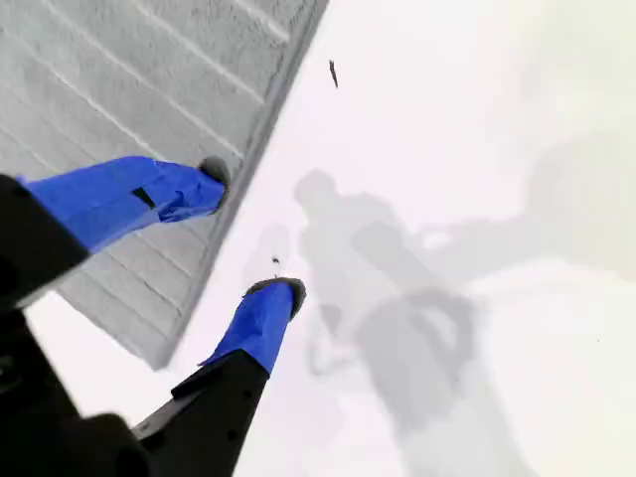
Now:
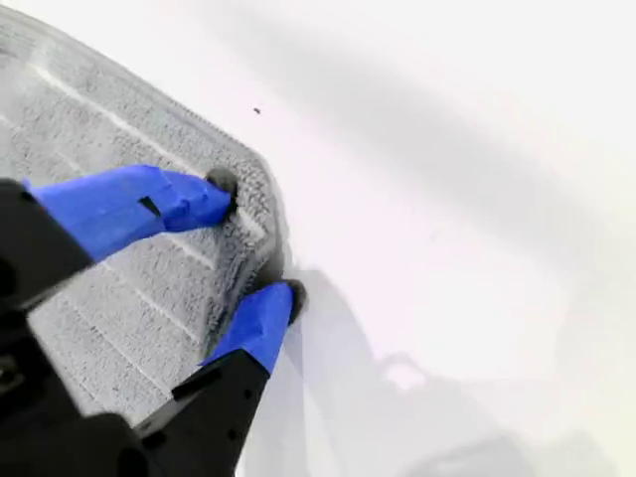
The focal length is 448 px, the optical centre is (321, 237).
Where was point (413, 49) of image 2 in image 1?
out of view
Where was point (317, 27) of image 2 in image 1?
out of view
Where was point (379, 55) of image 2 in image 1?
out of view
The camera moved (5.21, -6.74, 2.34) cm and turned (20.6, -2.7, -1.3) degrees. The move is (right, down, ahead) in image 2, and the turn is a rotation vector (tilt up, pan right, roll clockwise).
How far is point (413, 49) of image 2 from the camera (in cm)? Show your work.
Match in image 1: out of view, so can't triangulate
Depth ≈ 12.9 cm
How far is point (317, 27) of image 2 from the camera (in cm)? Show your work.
Match in image 1: out of view, so can't triangulate
Depth ≈ 13.9 cm
